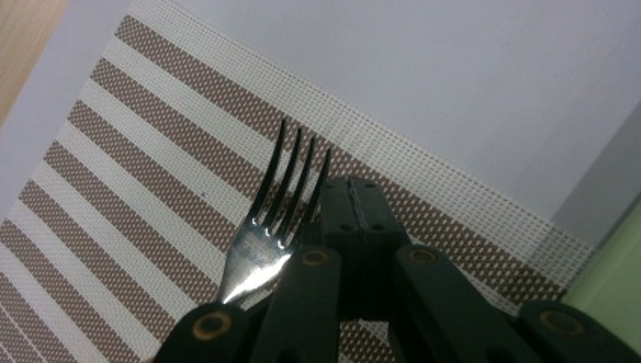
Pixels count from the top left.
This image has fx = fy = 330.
the metal fork at (281, 198) distance from lens ... 0.116 m
the striped placemat at (144, 162) z-depth ... 0.139 m
camera depth of the surface at (381, 130) ... 0.114 m
closer to viewer the surface at (567, 114) vs the surface at (144, 301) ... the surface at (567, 114)
the surface at (145, 173) distance to camera ... 0.138 m
